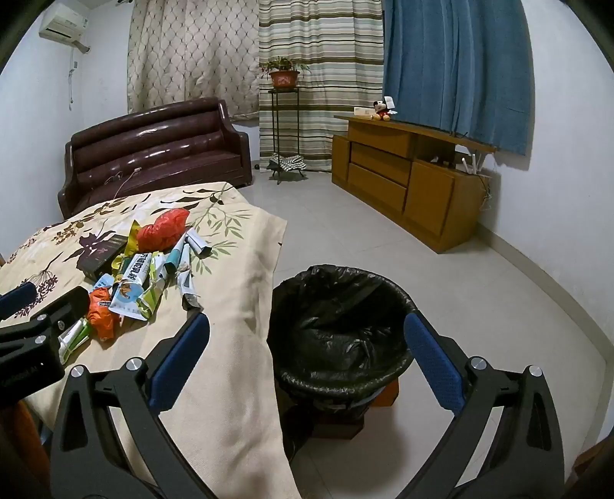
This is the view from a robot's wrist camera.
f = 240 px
Operator: If you measured from the camera, would the spot at pixel (361, 144) or the spot at pixel (292, 330) be closer?
(a) the spot at pixel (292, 330)
(b) the spot at pixel (361, 144)
Robot: a
Operator: Checking: how far is the spot at pixel (411, 151) from the spot at pixel (326, 443)?
(a) 58.1in
(b) 27.8in
Robot: a
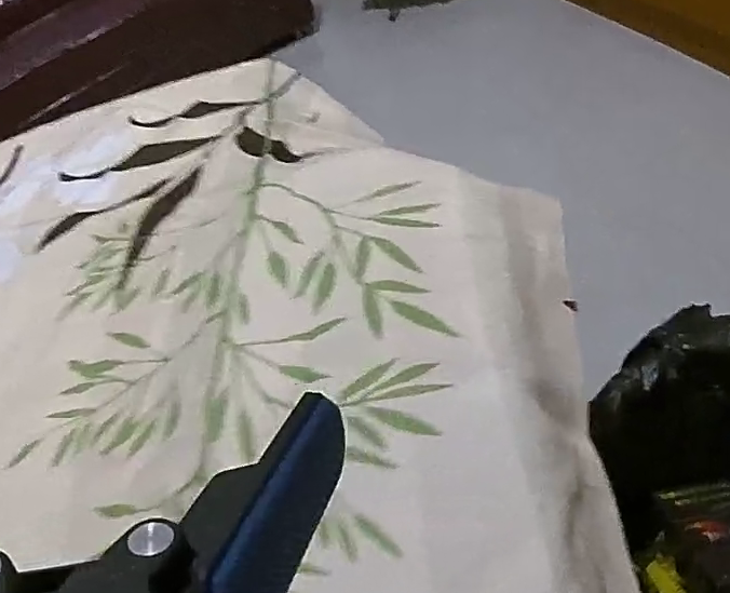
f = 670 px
Operator: If you measured from the camera, would the spot at pixel (546, 27) or the spot at pixel (375, 294) be closer?
(a) the spot at pixel (546, 27)
(b) the spot at pixel (375, 294)
Robot: b
Operator: Checking: how far is the spot at pixel (375, 294) from the spot at pixel (360, 580)?
(a) 2.6in
(b) 1.0in
(c) 4.1in
(d) 1.6in
Robot: c
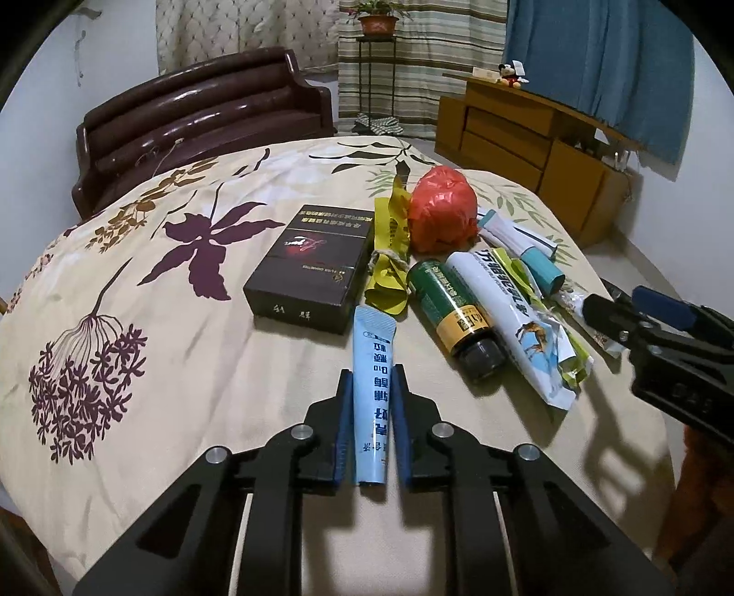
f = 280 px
Operator: If you measured from the camera, would the spot at pixel (374, 132) or the spot at pixel (443, 370) be closer?
(a) the spot at pixel (374, 132)
(b) the spot at pixel (443, 370)
Robot: b
Operator: Checking: how far is the spot at pixel (536, 277) from the spot at pixel (374, 132)?
(a) 318.8in
(b) 610.6in
(c) 86.9in
(d) 166.4in
Robot: c
